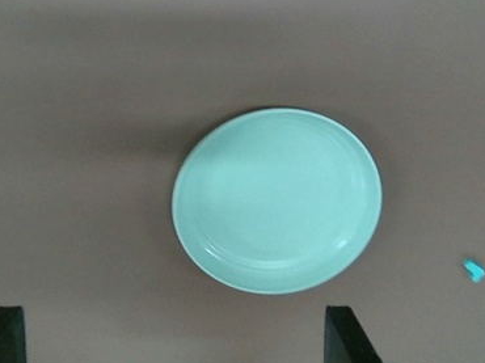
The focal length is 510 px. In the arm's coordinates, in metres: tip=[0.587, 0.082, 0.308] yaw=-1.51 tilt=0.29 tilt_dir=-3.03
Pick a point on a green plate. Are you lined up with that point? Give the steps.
Green plate: at (278, 191)
Where the gripper would land: (190, 63)
Error right in the picture ≈ 0.082 m
Error up in the picture ≈ -0.128 m
Picture right, in the arm's axes = (cos(yaw), sin(yaw)) = (cos(-1.51), sin(-1.51)) = (0.061, -0.998)
Picture up, in the arm's axes = (-sin(yaw), cos(yaw)) = (0.998, 0.061)
Move = error right · picture right + error up · picture up = 0.082 · (0.061, -0.998) + (-0.128) · (0.998, 0.061) = (-0.123, -0.090) m
Goal = tip + move = (0.587, 0.082) + (-0.123, -0.090) = (0.464, -0.008) m
Distance to move = √((-0.123)² + (-0.090)²) = 0.152 m
Lined up (within 0.02 m)? 0.152 ≥ 0.02, so no
